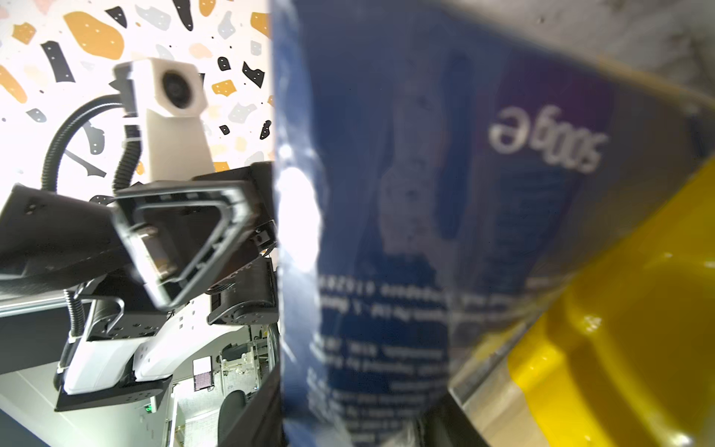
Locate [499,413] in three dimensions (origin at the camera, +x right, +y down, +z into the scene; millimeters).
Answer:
(67, 83, 115)

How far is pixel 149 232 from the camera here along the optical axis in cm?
13.2

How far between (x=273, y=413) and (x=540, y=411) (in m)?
0.10

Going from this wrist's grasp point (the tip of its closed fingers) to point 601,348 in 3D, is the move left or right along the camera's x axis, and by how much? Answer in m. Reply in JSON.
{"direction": "right", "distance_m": 0.080}

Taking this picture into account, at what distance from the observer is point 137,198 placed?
128 millimetres

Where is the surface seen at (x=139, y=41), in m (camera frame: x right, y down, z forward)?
(-0.346, -0.273, 0.407)

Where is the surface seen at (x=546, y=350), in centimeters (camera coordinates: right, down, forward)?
(7.5, 4.7, 9.7)

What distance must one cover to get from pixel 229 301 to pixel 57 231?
174 millimetres

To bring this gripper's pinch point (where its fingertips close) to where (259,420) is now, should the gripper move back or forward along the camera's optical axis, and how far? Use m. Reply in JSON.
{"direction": "back", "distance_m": 0.031}

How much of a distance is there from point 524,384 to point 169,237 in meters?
0.18

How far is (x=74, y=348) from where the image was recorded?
27.1cm

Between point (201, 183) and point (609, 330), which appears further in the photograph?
point (201, 183)

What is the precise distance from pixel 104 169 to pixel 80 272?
440 millimetres

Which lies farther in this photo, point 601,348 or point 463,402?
point 463,402

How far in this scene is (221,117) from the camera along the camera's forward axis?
0.51 meters

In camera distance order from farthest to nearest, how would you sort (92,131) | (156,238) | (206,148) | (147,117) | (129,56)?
(92,131) > (129,56) > (206,148) > (147,117) > (156,238)

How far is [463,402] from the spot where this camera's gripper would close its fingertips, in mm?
95

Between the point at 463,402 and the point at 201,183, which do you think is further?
the point at 463,402

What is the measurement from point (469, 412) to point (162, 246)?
18.5 centimetres

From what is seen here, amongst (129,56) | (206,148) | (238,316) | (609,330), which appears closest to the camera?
(609,330)

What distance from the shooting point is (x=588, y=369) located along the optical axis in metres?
0.08

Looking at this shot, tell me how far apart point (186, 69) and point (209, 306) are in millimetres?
257

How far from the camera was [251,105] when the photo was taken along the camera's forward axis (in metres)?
0.52

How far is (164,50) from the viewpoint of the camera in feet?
1.39

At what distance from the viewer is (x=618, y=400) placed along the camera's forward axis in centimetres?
7.3

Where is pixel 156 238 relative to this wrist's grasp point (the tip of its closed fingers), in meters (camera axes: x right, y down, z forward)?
(-0.103, -0.041, 0.039)

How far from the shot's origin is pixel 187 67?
0.17 metres
